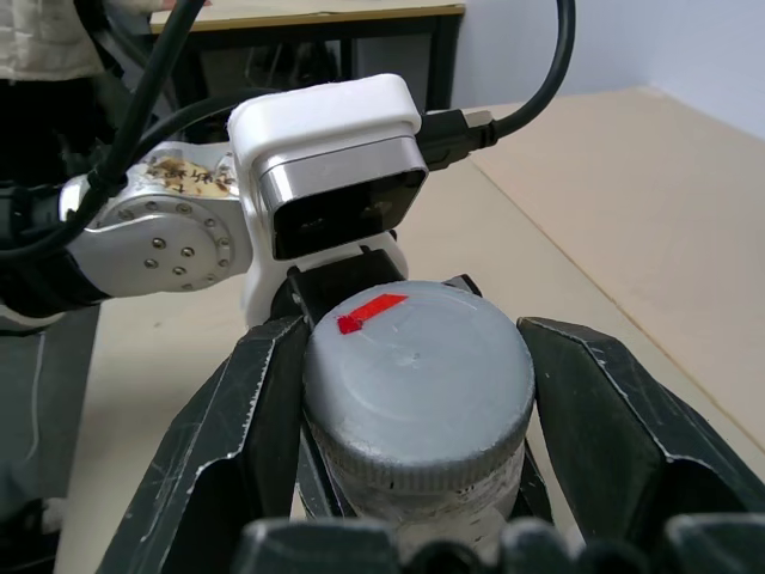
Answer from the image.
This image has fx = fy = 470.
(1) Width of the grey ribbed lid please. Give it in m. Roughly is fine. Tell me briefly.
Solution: Close to 0.04 metres.
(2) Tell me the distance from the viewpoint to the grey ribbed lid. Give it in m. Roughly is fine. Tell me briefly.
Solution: Approximately 0.09 metres.
